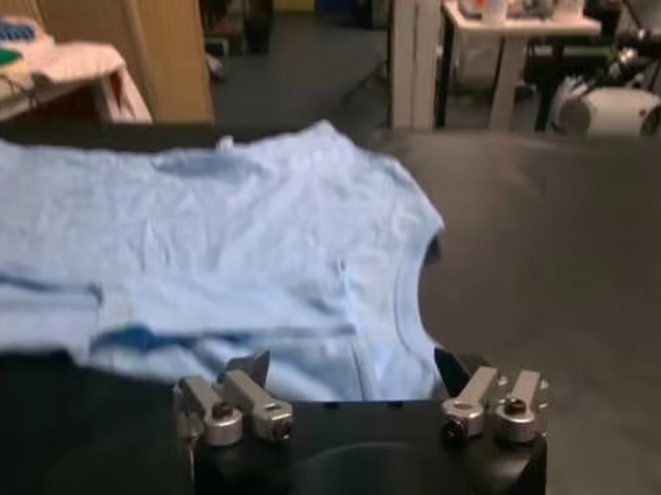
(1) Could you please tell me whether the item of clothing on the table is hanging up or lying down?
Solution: Lying down
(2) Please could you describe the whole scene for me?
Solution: A light blue garment lies spread out on a dark surface, with black and silver gripper parts at the bottom of the view. Behind it is a blurry room with a grey floor, a white table on the right and some cloth on a surface at the left.
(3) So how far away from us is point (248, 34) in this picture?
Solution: Approximately 4.865 m.
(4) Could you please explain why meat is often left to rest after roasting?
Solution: Resting lets the juices settle back through the meat, so less is lost when it is carved.
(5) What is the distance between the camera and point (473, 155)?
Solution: Approximately 0.516 m.
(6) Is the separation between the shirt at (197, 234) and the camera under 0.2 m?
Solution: No.
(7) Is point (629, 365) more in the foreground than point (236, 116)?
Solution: Yes.
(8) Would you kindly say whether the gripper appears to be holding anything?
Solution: The gripper doesn't appear to be holding anything, though its tips are close to the fabric.
